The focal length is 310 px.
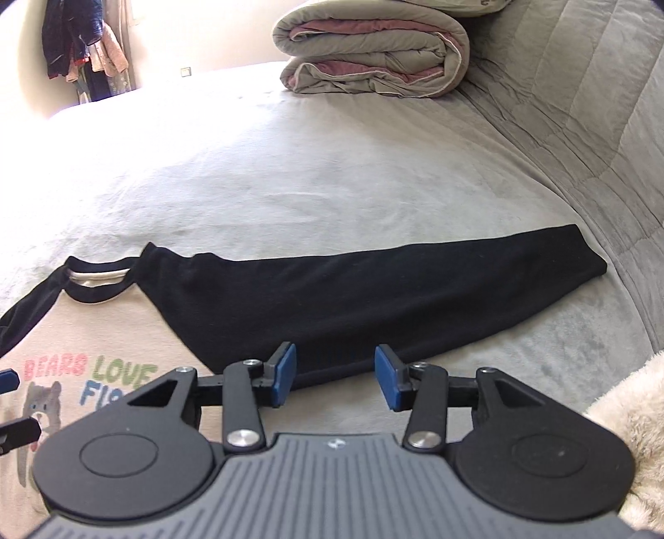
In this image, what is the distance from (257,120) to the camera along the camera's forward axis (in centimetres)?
57.9

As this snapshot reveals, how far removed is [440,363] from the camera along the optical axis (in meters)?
0.239

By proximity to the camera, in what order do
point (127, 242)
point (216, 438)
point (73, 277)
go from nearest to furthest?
point (216, 438) → point (73, 277) → point (127, 242)

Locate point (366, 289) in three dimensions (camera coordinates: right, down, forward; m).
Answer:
(0.030, 0.014, 0.289)

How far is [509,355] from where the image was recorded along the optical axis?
23.7cm

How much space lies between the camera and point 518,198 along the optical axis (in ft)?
1.225

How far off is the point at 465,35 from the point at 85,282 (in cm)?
93.9

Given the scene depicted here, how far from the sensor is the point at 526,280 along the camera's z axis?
28.7cm

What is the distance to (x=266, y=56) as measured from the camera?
1801 mm

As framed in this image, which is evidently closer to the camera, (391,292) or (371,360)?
(371,360)

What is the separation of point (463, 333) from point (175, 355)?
258mm

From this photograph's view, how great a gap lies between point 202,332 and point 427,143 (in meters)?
0.458

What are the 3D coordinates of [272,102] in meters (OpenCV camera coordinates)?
(-0.152, -0.425, 0.664)

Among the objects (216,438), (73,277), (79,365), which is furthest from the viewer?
(73,277)

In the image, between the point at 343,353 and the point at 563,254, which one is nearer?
the point at 343,353

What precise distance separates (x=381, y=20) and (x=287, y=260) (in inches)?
26.94

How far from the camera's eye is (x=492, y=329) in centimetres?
25.5

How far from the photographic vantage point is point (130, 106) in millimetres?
827

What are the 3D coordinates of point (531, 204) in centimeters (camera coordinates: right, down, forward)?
(27.9, -10.0, 36.3)

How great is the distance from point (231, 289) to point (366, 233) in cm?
15.7

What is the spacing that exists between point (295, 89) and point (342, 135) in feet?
1.073

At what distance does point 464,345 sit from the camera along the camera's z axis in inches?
9.75

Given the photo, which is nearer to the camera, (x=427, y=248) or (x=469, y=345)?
(x=469, y=345)
